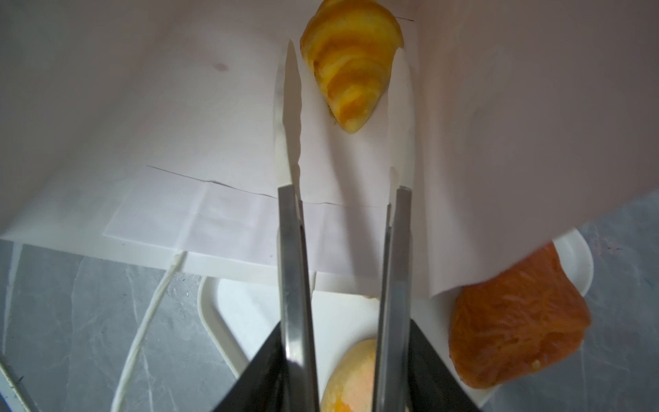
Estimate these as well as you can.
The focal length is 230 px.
What move in the plane perpendicular to the gripper's axis makes the tool tip face the yellow croissant at pixel 353,68 head-on? Give it in centimetres.

Right 0.8 cm, up 9.2 cm.

sideways and vertical correction to aim the gripper at the yellow bun at pixel 353,378? Give it in centimetres.

Right 0.7 cm, down 9.5 cm.

